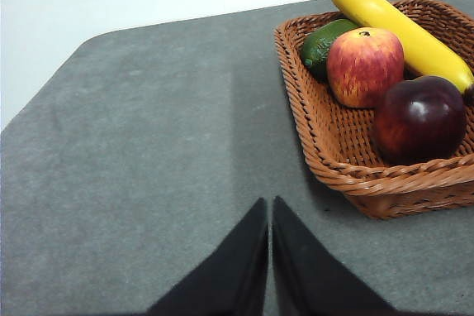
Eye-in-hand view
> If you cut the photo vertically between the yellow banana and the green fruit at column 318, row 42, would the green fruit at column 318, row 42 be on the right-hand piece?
no
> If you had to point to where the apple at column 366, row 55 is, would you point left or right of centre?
right
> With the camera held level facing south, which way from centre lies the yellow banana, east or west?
west
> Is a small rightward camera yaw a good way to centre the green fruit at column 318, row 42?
yes
